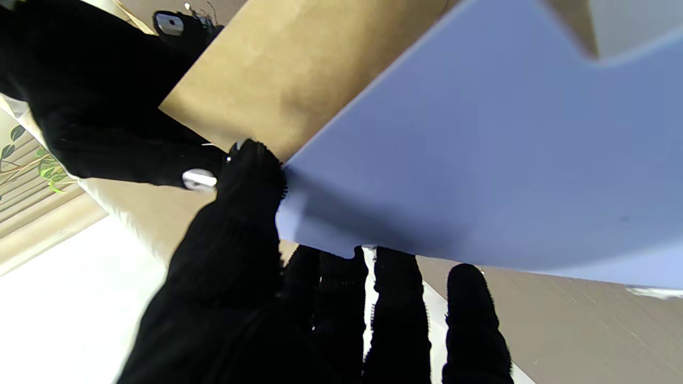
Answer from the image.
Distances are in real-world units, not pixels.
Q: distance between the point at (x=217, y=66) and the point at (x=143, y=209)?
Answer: about 0.487 m
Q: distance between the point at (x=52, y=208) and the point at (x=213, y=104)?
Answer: about 0.577 m
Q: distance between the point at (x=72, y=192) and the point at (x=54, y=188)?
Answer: about 0.039 m
